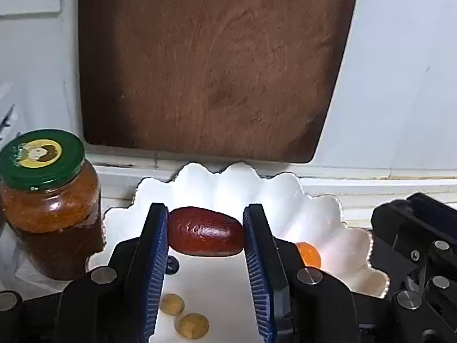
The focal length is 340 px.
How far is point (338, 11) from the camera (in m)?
0.290
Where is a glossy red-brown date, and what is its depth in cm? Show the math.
Location: (196, 230)
Opposite edges: (204, 256), (207, 209)
Size in the image = √((207 − 204)² + (256 − 209)²) = 47 px
Real size ≈ 1.7 cm
Distance = focal length × real size / size in the image = 340 × 1.7 / 47 = 12.3 cm
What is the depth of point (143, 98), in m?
0.338
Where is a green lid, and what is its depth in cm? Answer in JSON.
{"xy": [41, 159], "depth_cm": 26.1}
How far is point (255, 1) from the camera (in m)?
0.289
